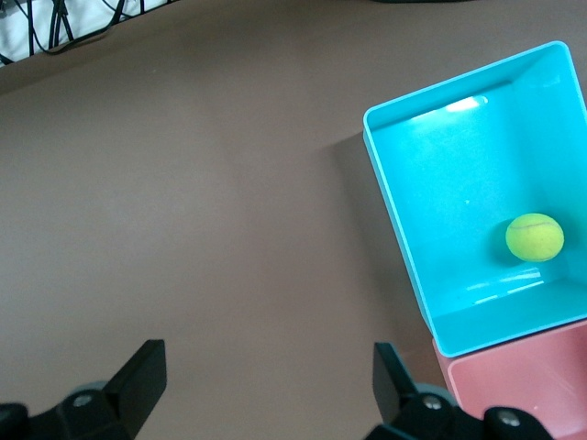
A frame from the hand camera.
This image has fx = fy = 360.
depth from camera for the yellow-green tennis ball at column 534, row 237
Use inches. Approx. 17.9 in.
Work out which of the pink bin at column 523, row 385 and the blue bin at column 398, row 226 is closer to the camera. The blue bin.
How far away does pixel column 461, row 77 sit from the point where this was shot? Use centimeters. Approx. 40.1 cm.
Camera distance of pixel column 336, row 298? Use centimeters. Approx. 53.5 cm.
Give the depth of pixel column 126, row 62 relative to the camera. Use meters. Approx. 0.523 m.
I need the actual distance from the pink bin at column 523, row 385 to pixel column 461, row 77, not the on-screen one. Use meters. Approx. 0.454 m.
